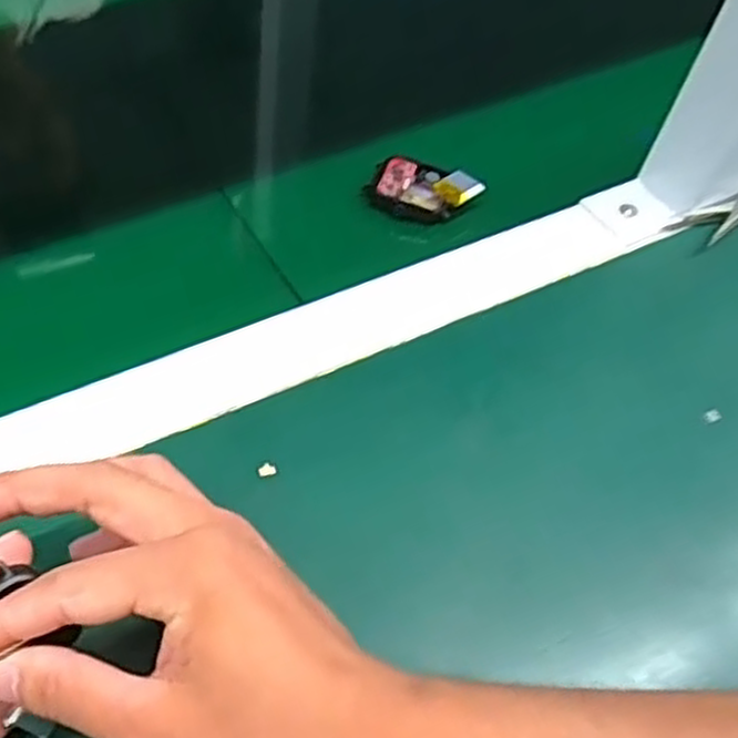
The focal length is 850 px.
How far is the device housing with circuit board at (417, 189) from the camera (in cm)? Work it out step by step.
Edges: (377, 166), (484, 193)
True size ≈ 6.0 cm
Size in the image = sqrt((484 - 377)^2 + (193 - 166)^2) = 110 px
Distance from the camera = focal length * true size / size in the image = 850 * 6.0 / 110 = 46.4 cm
